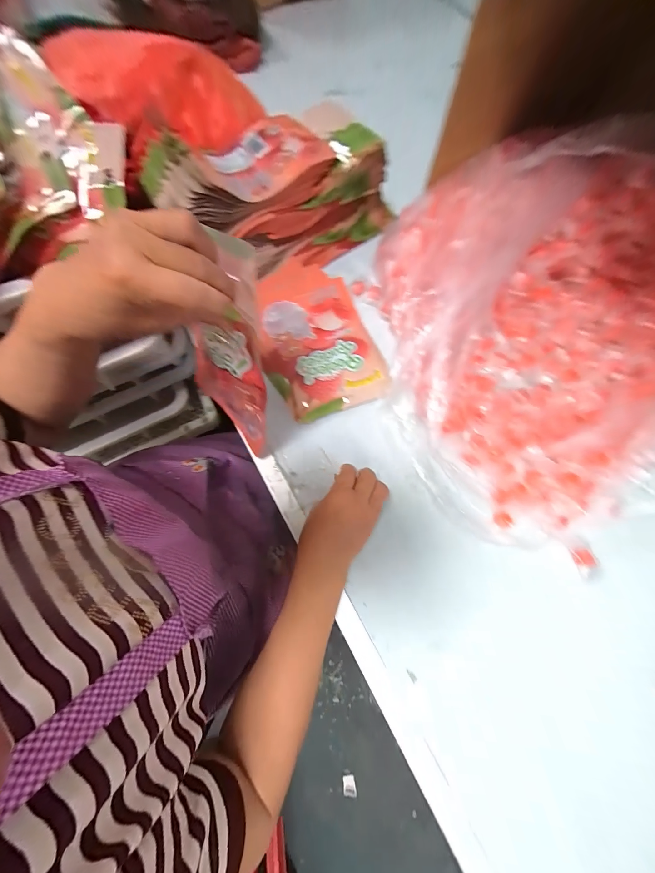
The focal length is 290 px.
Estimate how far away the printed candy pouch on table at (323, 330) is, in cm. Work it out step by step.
Endpoints: (283, 263), (355, 406)
Actual span: about 23.6 cm
Span in pixels = sqrt((355 - 283)^2 + (406 - 263)^2) = 160 px
Distance from the camera = focal length * actual span / span in pixels = 290 * 23.6 / 160 = 42.8 cm
